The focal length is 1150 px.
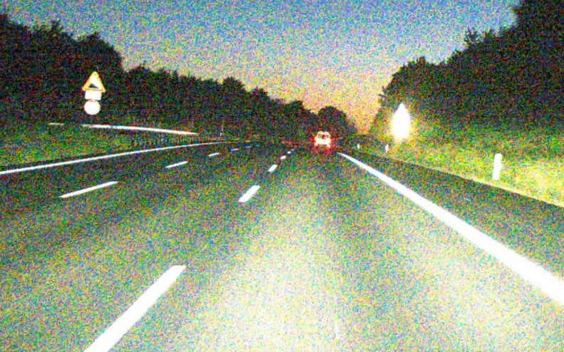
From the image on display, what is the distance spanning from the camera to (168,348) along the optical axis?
8.03m

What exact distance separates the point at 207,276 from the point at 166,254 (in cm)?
223

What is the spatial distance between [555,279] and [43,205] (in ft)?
40.5

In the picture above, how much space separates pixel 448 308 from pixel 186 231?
7928 millimetres

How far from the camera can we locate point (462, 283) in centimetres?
1150

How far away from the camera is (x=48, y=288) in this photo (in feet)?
36.1

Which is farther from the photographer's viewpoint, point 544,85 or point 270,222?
point 544,85

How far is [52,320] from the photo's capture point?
9198 millimetres

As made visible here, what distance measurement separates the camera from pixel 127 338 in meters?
8.51

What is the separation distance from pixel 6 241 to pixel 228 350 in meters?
7.97

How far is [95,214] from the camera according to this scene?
1972cm

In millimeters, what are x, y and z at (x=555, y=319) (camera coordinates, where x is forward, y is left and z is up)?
(9404, -2243, -1127)

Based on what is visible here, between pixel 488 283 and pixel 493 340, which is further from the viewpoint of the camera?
pixel 488 283

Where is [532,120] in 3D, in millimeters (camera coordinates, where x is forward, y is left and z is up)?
(48016, -10562, 2237)

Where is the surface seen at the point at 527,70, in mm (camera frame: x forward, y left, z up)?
(56070, -12133, 4953)

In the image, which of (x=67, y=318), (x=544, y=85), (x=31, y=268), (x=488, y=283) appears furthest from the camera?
(x=544, y=85)

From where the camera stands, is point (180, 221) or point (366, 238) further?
point (180, 221)

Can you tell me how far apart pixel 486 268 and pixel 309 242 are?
3356 millimetres

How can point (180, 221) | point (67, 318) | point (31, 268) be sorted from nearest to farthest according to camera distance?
point (67, 318)
point (31, 268)
point (180, 221)

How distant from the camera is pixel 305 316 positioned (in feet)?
30.9

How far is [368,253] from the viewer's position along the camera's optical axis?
14215mm

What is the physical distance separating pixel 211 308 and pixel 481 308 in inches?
92.8

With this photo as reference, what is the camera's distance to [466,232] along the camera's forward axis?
56.6 feet
